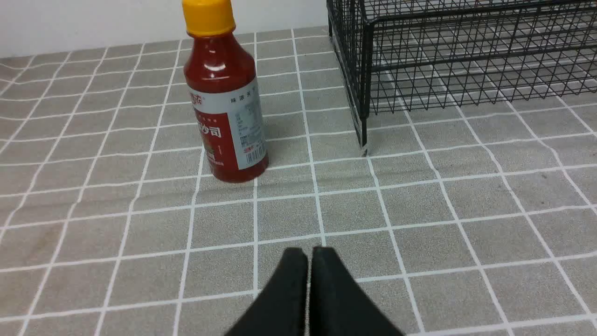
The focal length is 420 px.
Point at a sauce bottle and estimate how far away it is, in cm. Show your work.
Pixel: (220, 75)
Opposite edges: (190, 94), (257, 84)
Size in pixels = sqrt((257 - 190)^2 + (94 - 84)^2) = 68 px
Actual size: about 4.6 cm
Distance from the camera = focal length * actual size / size in pixels = 420 * 4.6 / 68 = 28.4 cm
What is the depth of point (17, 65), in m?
0.510
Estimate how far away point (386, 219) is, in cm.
30.4
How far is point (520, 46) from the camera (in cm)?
48.5
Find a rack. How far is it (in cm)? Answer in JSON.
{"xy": [432, 52], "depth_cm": 48.1}
